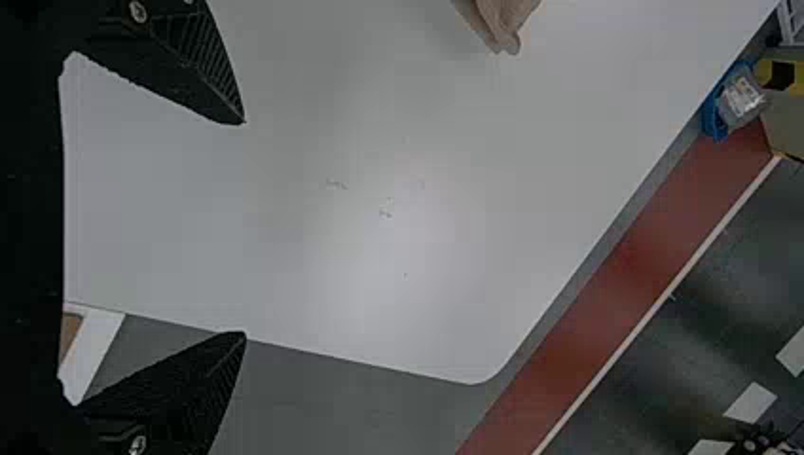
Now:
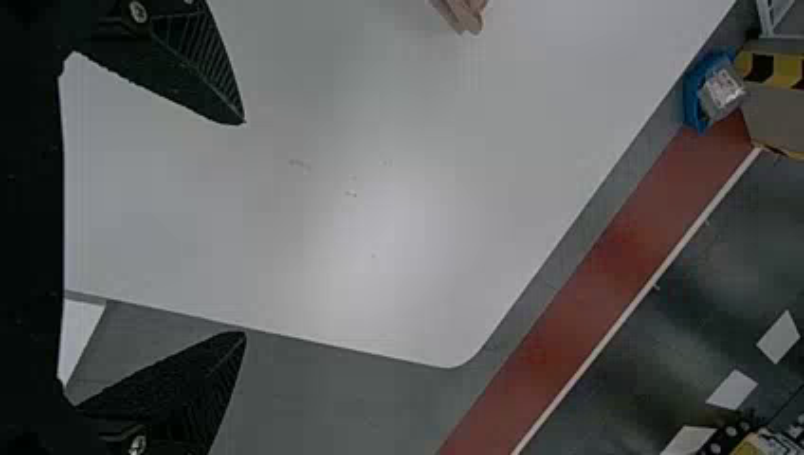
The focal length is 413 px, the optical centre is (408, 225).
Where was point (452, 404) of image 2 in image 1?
[464, 415]
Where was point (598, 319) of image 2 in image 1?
[612, 329]
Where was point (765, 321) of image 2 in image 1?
[785, 333]
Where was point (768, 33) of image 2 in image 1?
[789, 40]
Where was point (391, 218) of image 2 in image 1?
[420, 237]
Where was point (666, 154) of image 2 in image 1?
[683, 163]
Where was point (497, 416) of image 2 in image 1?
[510, 427]
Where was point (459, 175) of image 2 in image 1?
[489, 192]
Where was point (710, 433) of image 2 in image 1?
[727, 447]
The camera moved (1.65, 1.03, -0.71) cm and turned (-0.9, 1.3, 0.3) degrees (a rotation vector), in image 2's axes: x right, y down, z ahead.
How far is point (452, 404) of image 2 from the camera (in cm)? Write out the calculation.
Same point in image 1: (464, 415)
Lens distortion: small
Corrected for the turn = (464, 415) rotated by (0.9, -1.3, -0.3) degrees = (455, 406)
Parallax in x = 455 - 452 = 3 px, too small to triangulate
Depth by eye ≈ 212.8 cm
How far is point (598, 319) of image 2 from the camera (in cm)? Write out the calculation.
Same point in image 1: (612, 329)
Lens distortion: small
Corrected for the turn = (612, 329) rotated by (0.9, -1.3, -0.3) degrees = (600, 320)
Parallax in x = 600 - 598 = 2 px, too small to triangulate
Depth by eye ≈ 252.0 cm
